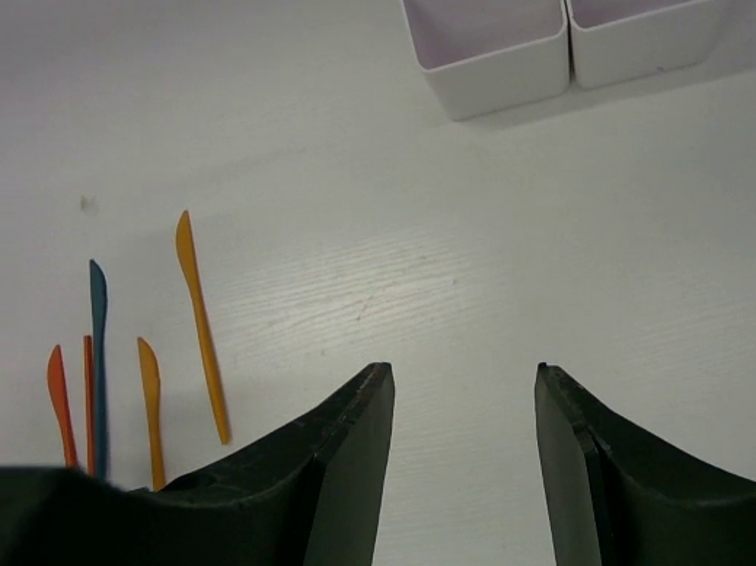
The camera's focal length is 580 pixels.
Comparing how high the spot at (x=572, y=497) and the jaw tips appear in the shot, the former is lower.
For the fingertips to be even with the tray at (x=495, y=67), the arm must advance 26.1 cm.
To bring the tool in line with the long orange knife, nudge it left.
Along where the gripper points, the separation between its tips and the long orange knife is 18.2 cm.
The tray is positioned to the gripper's right.
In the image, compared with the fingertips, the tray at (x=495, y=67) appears higher.
